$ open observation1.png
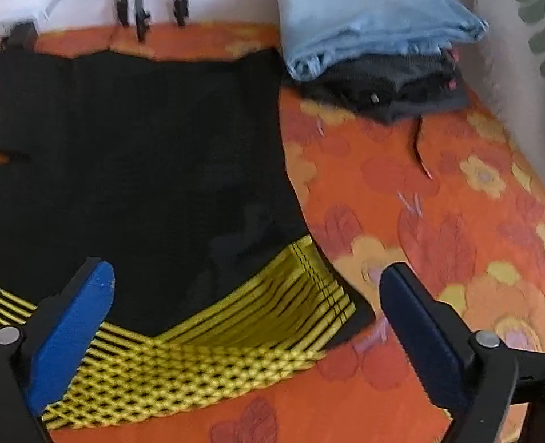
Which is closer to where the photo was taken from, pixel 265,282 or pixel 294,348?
Between pixel 265,282 and pixel 294,348, the one more in the foreground is pixel 294,348.

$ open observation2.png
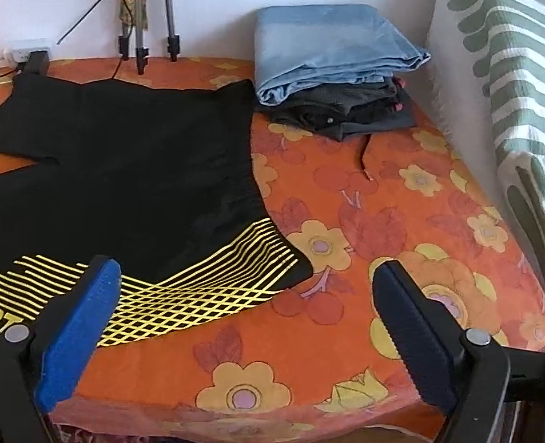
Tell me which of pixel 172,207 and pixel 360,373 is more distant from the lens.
Between pixel 172,207 and pixel 360,373, the greater distance from the camera belongs to pixel 172,207.

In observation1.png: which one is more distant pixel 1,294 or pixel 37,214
Between pixel 1,294 and pixel 37,214, the more distant from the lens is pixel 37,214.

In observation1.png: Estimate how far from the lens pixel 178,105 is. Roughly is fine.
The camera sees pixel 178,105 at a depth of 342 millimetres.

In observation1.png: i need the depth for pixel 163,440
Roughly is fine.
From the lens, pixel 163,440 is about 169 millimetres away.

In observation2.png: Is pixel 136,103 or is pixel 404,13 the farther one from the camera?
Of pixel 136,103 and pixel 404,13, the one farther from the camera is pixel 404,13.

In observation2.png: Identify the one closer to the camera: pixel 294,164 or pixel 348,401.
Weighing pixel 294,164 against pixel 348,401 for camera distance, the nearer is pixel 348,401.

